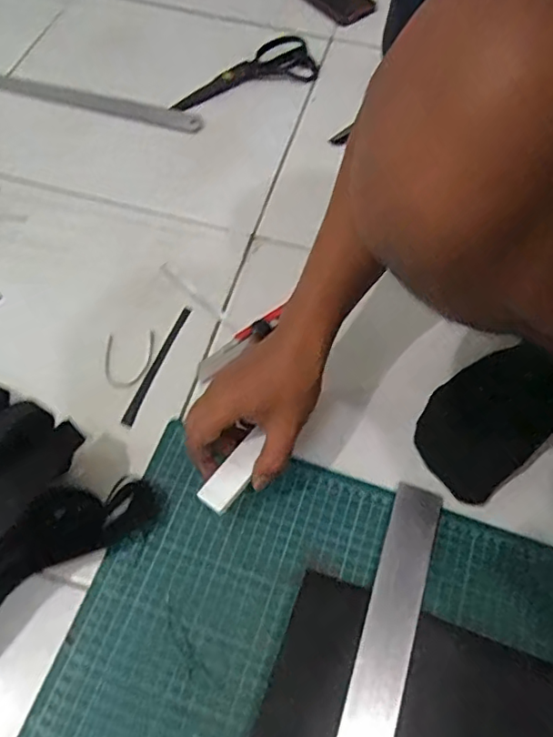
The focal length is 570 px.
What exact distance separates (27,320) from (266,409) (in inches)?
11.53

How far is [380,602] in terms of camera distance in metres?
0.448

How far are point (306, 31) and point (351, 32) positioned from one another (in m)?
0.073

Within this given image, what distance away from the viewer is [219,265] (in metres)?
0.618

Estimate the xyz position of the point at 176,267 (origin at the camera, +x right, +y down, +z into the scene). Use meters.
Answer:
(-0.109, -0.111, 0.620)

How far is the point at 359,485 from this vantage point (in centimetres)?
50.6

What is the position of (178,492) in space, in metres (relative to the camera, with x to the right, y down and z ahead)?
(-0.086, 0.109, 0.495)

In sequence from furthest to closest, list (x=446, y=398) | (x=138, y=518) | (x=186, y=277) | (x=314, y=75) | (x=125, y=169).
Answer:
(x=314, y=75)
(x=125, y=169)
(x=186, y=277)
(x=446, y=398)
(x=138, y=518)

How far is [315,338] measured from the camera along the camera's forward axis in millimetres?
445

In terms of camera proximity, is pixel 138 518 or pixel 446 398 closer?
pixel 138 518

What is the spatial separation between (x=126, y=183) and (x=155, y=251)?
109 mm

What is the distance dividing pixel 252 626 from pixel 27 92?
69.7 cm

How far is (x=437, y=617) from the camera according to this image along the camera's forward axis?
0.458m

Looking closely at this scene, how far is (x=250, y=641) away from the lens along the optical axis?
0.442 m

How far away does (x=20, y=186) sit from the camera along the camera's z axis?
660 millimetres

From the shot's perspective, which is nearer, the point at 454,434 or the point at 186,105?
the point at 454,434

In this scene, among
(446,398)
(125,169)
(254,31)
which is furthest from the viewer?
(254,31)

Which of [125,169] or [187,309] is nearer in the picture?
[187,309]

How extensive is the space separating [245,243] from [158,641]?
0.408 metres

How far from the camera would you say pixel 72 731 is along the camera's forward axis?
0.410m

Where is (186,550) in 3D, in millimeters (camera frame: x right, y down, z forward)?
(-76, 152, 473)

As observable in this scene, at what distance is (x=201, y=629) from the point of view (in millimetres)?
445

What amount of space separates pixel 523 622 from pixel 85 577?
1.178 feet
